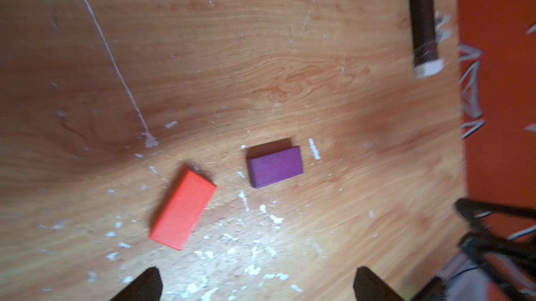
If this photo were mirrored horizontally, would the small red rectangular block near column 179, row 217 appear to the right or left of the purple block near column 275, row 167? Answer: Right.
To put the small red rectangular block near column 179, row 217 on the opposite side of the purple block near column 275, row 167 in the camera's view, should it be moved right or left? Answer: Right.
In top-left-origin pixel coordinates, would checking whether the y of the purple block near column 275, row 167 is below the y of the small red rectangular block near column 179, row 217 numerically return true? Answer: Yes.
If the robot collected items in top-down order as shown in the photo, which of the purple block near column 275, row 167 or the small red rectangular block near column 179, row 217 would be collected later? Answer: The small red rectangular block.
